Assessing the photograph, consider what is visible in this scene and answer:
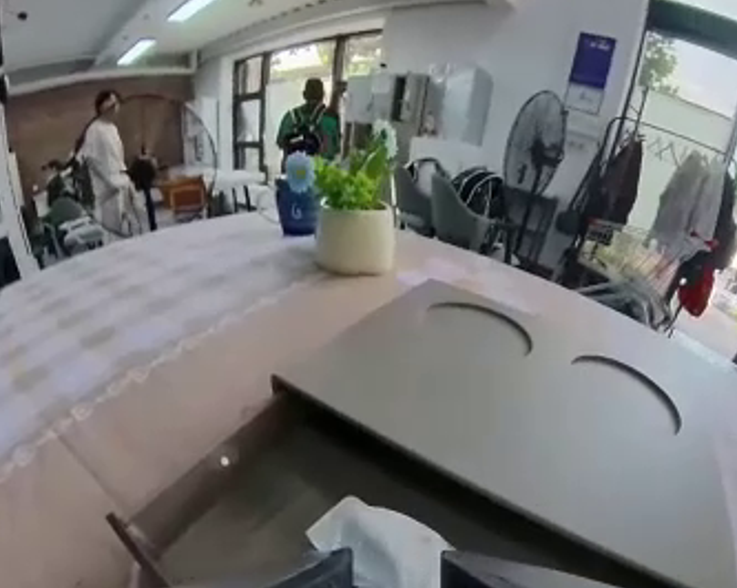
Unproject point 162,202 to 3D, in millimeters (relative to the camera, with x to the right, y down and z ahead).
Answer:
(-2315, -1140, 3638)

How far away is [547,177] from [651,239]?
1048mm

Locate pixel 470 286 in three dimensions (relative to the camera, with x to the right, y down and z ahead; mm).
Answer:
(125, -13, 408)

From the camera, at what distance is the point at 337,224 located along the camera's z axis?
38.5 centimetres

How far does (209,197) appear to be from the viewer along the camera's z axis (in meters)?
3.821

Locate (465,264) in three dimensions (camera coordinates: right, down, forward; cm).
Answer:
(14.0, -4.7, 48.5)

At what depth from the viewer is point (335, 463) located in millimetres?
160

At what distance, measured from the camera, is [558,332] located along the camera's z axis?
0.229m

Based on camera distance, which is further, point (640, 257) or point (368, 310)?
point (640, 257)

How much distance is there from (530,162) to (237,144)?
4.812 meters

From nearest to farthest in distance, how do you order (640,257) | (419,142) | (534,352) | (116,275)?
(534,352) < (116,275) < (640,257) < (419,142)

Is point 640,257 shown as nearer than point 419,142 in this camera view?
Yes

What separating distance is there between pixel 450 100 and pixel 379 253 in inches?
120.51

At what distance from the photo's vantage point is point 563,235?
267.7cm

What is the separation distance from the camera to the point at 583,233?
8.048ft

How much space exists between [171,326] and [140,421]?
0.388 feet

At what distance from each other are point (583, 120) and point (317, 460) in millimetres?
3239

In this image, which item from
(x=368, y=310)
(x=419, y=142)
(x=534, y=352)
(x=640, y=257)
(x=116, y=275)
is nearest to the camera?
(x=534, y=352)

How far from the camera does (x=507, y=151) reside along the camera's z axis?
8.942 ft

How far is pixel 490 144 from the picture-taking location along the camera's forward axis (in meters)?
3.009

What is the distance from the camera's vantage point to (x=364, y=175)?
35.0 centimetres

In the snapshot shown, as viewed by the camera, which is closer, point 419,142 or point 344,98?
point 419,142

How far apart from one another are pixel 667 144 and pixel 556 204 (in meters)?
1.061
